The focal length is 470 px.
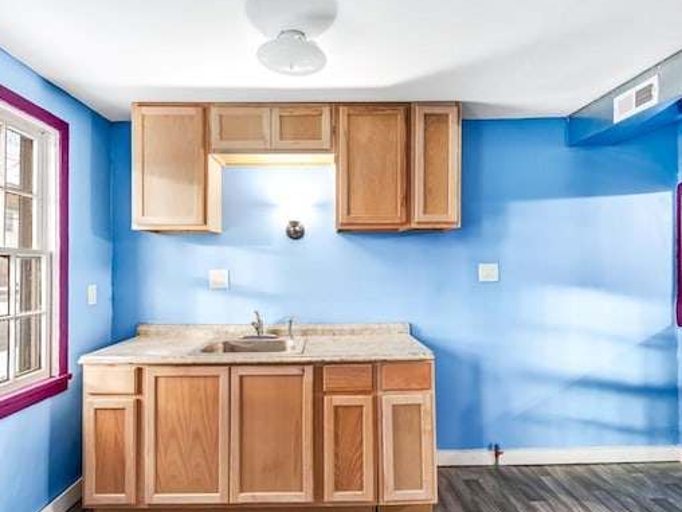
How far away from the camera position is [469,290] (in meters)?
3.11

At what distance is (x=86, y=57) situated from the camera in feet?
7.07

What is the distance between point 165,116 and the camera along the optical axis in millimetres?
2703

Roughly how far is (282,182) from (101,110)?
1.17 metres

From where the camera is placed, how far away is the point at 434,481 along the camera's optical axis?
7.74 feet

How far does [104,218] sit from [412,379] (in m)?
2.12

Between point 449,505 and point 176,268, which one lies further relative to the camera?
point 176,268

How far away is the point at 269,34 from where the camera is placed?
1.95m

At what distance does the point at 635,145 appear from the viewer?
3.13m

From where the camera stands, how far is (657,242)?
3126mm

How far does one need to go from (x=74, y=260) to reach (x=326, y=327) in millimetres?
1528

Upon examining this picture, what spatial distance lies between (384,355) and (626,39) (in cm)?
178

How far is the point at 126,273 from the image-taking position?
9.98ft

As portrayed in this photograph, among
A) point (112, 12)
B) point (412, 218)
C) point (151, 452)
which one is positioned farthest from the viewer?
point (412, 218)

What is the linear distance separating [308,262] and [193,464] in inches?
53.3

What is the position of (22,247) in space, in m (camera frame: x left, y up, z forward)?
(1.56, 0.04, 2.27)

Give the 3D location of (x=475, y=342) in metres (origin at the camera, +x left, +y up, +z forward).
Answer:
(-0.88, -0.57, 3.10)

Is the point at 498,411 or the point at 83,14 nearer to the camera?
the point at 83,14

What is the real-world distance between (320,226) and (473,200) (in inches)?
40.1

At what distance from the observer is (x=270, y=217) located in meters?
3.06

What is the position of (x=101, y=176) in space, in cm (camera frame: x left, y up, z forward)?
(150, 49, 293)

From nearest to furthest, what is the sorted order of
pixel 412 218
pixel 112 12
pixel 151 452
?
pixel 112 12 < pixel 151 452 < pixel 412 218
